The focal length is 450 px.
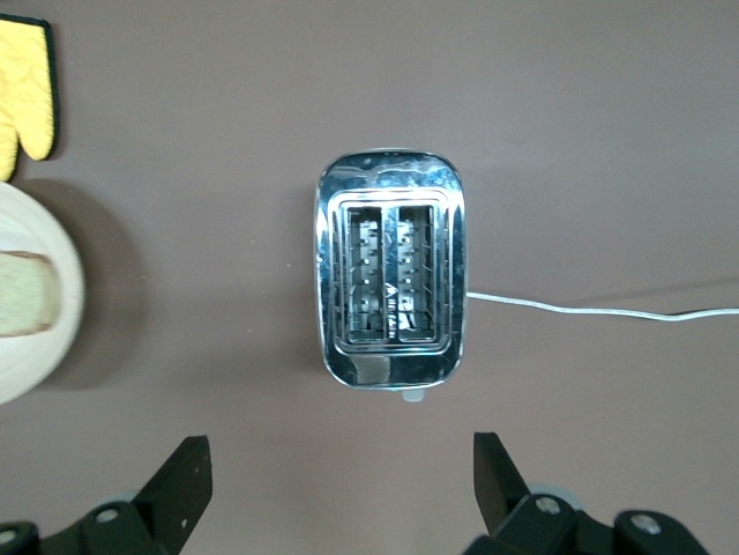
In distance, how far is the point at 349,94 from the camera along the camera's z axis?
606mm

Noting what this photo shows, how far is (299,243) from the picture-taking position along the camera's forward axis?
0.632 meters

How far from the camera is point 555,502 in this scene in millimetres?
104

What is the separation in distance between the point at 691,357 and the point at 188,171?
769 millimetres

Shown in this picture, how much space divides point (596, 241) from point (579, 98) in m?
0.196

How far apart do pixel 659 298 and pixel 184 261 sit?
2.243ft

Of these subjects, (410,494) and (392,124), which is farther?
(410,494)

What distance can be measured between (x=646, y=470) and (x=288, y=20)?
82.8 centimetres

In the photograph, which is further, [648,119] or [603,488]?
[603,488]

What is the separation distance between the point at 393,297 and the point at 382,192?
10.7 centimetres

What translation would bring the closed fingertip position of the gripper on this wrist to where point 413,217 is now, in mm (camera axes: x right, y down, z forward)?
(59, -131, 354)

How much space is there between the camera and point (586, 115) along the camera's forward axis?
60.7 cm

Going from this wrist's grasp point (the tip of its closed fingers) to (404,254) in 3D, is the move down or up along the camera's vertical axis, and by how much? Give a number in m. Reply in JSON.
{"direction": "up", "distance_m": 0.089}

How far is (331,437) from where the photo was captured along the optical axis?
26.22 inches

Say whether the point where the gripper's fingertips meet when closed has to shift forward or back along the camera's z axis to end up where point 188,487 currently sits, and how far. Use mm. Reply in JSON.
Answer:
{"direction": "back", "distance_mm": 31}

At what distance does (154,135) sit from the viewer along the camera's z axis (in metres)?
0.616

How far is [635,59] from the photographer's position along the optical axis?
0.598 m

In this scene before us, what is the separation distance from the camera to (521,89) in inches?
23.77

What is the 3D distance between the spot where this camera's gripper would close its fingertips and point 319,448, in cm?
54.4

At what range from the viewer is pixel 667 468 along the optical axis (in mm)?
667

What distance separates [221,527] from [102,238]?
1.542ft

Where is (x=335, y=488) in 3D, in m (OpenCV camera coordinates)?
(-0.056, 0.317, 0.676)

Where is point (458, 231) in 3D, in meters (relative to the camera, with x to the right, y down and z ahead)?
(0.088, -0.048, 0.454)

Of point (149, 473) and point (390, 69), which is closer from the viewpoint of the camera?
point (390, 69)

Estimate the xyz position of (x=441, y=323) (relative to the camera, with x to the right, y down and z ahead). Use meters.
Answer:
(0.072, 0.046, 0.466)
